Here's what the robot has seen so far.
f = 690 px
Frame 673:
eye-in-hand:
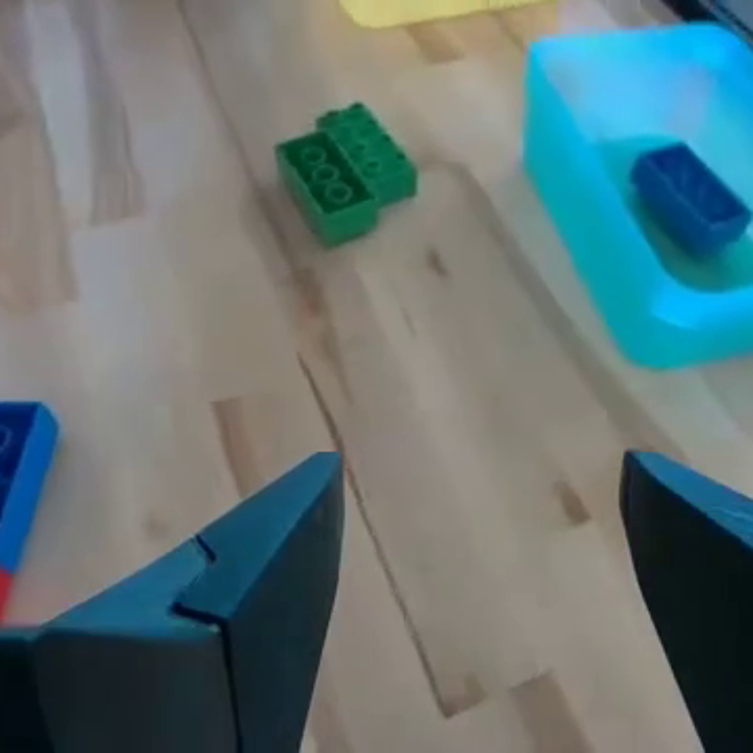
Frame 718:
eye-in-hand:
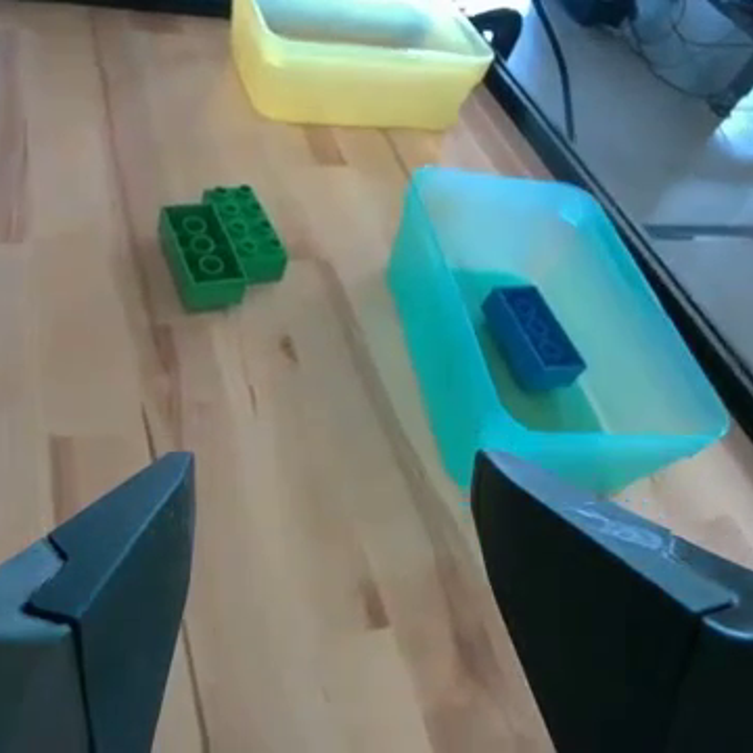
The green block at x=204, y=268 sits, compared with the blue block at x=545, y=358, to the left in the photo.
